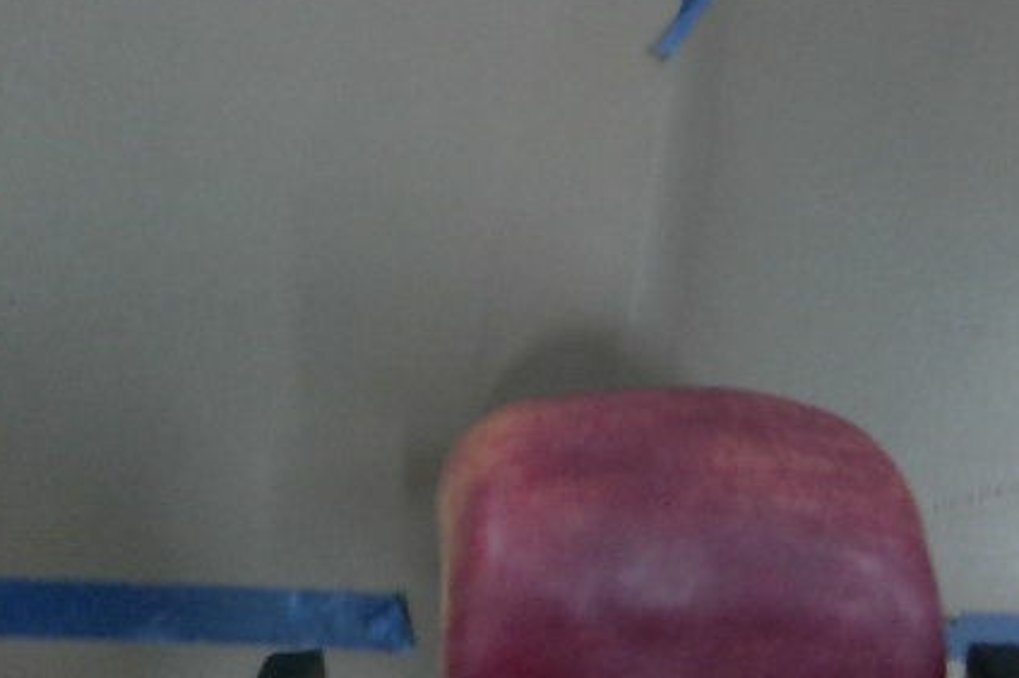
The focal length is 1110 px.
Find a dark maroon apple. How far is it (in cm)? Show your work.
Location: (698, 652)
Edges: (445, 620), (940, 620)
Apparent span = 940 - 445 = 495 px
Physical span ≈ 6.6 cm
Distance from the camera = focal length * physical span / apparent span = 1110 * 6.6 / 495 = 14.8 cm
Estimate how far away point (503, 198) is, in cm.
18.6
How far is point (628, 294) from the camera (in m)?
0.193
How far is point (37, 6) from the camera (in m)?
0.166
